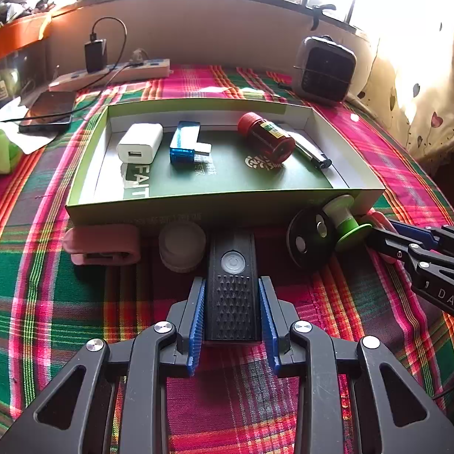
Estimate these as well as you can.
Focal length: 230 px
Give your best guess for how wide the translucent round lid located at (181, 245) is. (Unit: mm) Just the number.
27
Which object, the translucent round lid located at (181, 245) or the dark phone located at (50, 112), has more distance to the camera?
dark phone
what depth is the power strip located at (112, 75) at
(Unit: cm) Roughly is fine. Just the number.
32
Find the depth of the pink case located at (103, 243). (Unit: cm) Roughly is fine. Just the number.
11
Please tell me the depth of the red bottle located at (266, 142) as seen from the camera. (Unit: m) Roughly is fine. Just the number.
0.19
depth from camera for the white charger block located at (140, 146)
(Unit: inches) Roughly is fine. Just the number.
7
